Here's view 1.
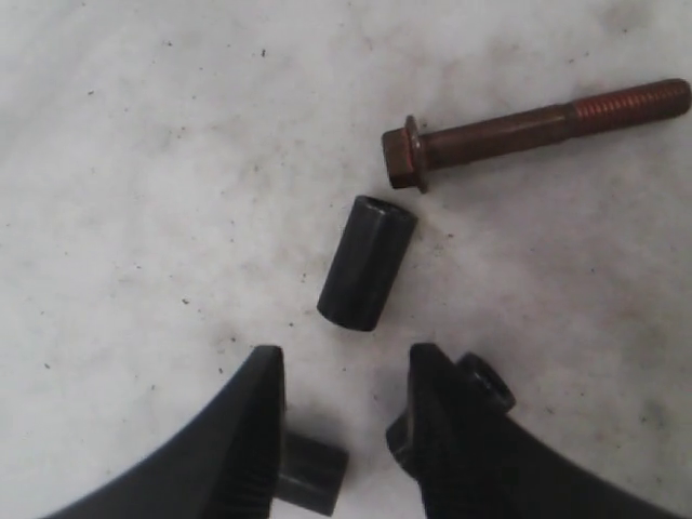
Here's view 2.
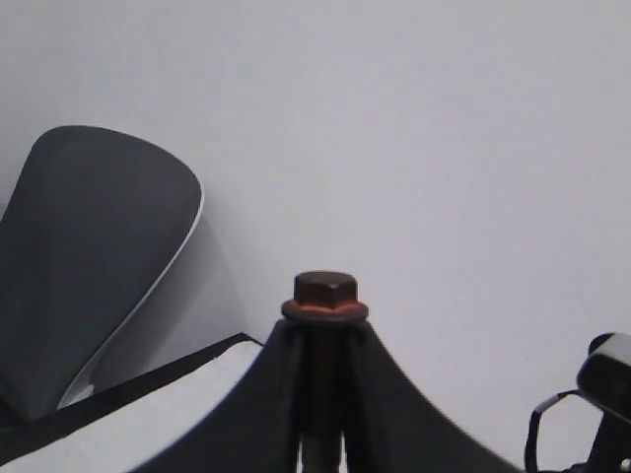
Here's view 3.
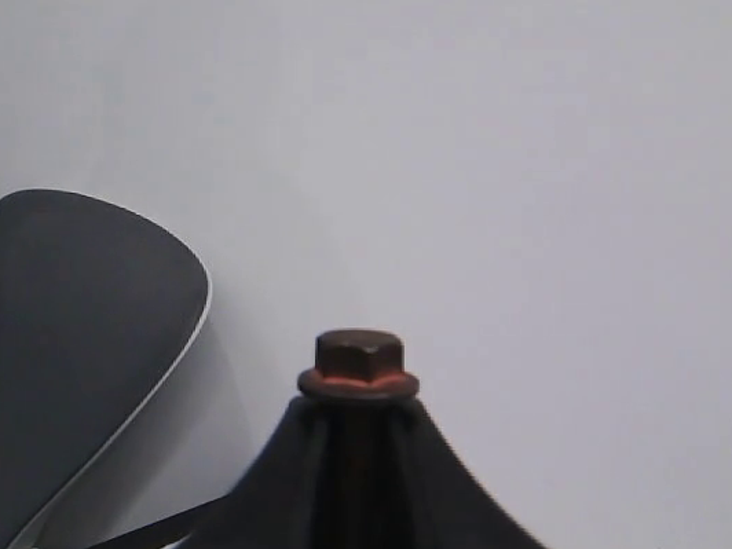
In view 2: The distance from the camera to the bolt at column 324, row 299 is 10.9 cm.
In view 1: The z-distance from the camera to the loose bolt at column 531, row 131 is 13.0 cm.
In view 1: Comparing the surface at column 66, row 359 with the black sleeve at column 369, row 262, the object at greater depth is the surface at column 66, row 359.
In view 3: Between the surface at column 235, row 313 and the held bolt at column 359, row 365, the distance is 79.1 cm.
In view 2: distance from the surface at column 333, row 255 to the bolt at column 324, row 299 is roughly 67.6 cm
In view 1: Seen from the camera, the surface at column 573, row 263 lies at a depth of 14.2 cm.
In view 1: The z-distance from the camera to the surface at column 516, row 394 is 15.0 cm.
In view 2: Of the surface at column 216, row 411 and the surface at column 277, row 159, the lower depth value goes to the surface at column 216, row 411.
